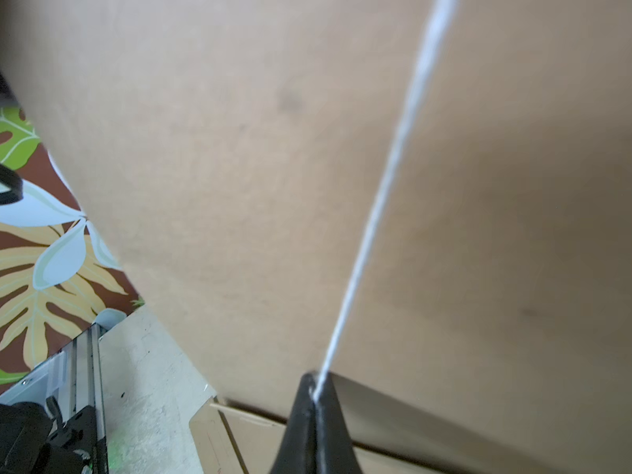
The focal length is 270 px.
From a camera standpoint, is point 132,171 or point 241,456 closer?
point 132,171

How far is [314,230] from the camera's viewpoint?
58 millimetres

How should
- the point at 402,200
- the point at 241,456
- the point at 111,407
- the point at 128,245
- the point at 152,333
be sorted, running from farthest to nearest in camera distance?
the point at 152,333 → the point at 111,407 → the point at 241,456 → the point at 128,245 → the point at 402,200

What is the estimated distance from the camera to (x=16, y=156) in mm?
421

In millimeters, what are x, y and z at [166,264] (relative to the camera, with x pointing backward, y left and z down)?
(-89, 50, 9)

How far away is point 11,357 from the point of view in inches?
19.57

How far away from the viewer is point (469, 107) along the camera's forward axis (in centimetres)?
3.8

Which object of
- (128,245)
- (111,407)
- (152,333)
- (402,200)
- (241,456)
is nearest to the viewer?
(402,200)

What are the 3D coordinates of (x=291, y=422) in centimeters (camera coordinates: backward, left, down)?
(-7.1, 0.7, 4.6)

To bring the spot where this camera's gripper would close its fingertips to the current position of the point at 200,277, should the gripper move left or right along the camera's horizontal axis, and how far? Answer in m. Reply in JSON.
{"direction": "left", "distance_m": 0.037}

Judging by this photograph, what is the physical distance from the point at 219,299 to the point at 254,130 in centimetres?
5.9

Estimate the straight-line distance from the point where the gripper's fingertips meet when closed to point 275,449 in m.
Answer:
0.279

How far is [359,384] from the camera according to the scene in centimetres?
9.0

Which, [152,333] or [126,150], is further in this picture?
[152,333]

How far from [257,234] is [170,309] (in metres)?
0.067

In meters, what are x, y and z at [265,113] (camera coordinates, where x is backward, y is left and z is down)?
(-0.047, 0.009, -0.020)

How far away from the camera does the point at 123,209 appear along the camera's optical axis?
7.9 centimetres

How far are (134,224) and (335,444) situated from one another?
80mm

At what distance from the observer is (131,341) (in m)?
0.507

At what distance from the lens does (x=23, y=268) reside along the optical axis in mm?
469

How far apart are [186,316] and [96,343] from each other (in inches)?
23.67

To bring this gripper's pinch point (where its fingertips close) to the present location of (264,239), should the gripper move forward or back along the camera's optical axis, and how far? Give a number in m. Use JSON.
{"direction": "back", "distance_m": 0.030}

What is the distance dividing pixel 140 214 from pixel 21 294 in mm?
639

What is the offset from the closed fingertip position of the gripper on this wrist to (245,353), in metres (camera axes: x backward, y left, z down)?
(-0.011, 0.028, -0.007)

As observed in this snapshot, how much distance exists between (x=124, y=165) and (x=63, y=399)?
61.4 cm

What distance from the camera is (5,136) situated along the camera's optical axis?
1.336 ft
